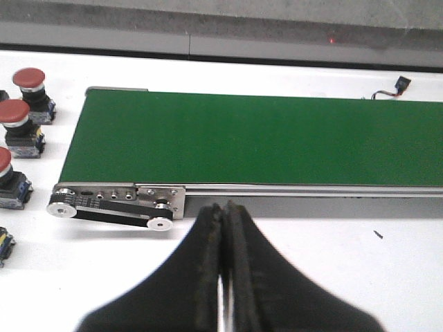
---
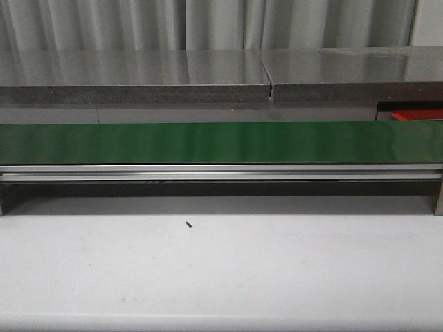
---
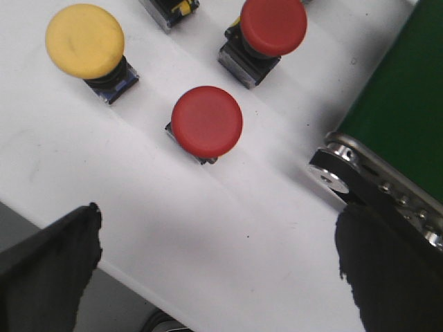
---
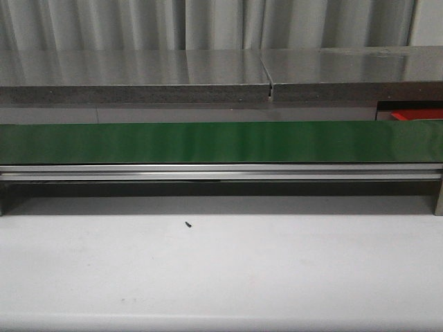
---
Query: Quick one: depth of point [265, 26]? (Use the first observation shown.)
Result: 56.8 cm
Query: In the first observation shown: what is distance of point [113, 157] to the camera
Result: 36.8 cm
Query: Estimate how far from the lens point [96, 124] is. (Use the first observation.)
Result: 39.7 cm
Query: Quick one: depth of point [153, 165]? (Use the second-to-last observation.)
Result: 24.3 cm
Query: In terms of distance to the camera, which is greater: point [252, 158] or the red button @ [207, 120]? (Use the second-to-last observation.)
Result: point [252, 158]
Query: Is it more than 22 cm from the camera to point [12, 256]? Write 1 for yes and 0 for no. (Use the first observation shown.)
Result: 1
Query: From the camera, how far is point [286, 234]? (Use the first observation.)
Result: 40.6 cm
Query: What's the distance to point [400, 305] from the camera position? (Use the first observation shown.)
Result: 36.5 cm
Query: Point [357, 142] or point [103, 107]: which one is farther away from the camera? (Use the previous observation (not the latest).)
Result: point [103, 107]
